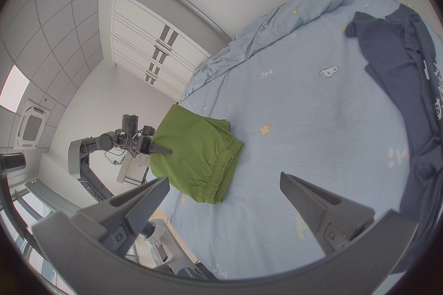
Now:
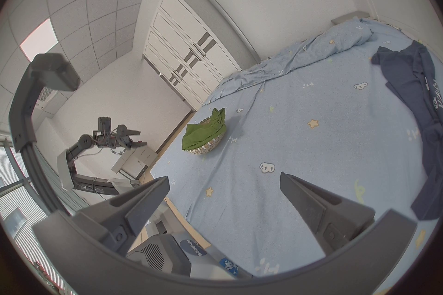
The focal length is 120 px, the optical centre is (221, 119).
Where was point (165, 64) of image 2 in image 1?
[136, 66]
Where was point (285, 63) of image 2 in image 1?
[245, 46]
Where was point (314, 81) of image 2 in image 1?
[274, 67]
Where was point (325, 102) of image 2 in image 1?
[281, 99]
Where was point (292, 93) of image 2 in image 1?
[250, 86]
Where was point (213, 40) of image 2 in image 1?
[174, 32]
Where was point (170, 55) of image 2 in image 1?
[138, 56]
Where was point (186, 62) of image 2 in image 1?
[155, 59]
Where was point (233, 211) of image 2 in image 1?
[197, 220]
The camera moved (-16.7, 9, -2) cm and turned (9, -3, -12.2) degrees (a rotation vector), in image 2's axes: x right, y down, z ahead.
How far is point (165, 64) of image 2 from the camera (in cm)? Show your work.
In image 1: (136, 66)
Lens distortion: too large to triangulate
Depth ~ 207.4 cm
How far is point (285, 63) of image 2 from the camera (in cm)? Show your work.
In image 1: (245, 46)
Lens distortion: too large to triangulate
Depth ~ 68.1 cm
